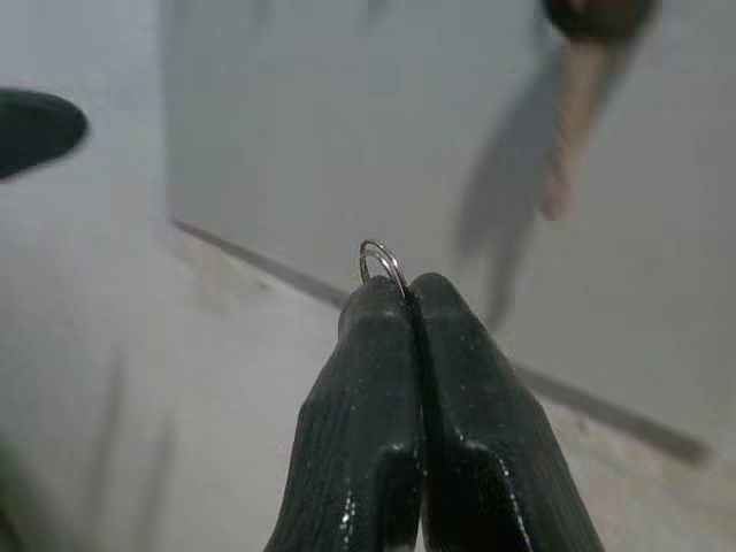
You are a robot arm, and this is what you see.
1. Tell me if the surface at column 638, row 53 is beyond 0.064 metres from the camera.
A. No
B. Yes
B
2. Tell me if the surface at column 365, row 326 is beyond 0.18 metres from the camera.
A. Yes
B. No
B
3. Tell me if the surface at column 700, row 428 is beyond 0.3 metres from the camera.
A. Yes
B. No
B
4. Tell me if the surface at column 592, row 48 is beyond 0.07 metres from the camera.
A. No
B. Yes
B
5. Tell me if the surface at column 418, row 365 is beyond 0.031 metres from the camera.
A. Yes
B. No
A
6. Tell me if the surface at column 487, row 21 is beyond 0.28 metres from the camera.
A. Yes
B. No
B
